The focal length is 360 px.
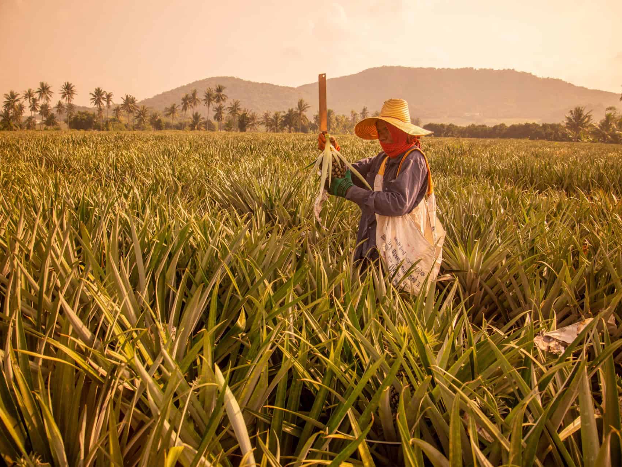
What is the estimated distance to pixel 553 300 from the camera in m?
1.79

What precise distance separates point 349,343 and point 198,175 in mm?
3913

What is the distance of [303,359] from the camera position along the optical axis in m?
1.05

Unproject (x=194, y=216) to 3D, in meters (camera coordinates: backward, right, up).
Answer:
(-2.32, -0.75, 0.11)

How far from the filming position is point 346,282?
1.38 meters

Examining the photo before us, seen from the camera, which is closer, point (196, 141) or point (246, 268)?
point (246, 268)

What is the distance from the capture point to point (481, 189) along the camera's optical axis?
14.8 ft

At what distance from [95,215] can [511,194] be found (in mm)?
4196

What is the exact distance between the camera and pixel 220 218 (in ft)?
8.92

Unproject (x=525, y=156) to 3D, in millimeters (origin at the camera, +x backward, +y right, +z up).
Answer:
(-8892, 5463, 1959)

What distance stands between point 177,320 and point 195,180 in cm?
331

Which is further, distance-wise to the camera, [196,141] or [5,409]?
[196,141]

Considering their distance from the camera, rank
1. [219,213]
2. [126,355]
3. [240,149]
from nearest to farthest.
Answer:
[126,355], [219,213], [240,149]

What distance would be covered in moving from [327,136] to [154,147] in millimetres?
7937

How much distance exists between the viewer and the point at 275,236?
1739 millimetres

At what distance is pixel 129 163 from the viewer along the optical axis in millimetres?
5607

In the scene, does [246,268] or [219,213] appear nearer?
[246,268]

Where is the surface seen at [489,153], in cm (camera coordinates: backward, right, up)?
(-969, 493, 220)

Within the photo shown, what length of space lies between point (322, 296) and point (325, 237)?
3.81 feet

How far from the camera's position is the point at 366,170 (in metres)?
2.76

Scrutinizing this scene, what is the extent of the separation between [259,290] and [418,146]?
5.12 ft

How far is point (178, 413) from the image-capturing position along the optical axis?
33.0 inches

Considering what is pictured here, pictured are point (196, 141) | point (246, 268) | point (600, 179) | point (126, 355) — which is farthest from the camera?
point (196, 141)
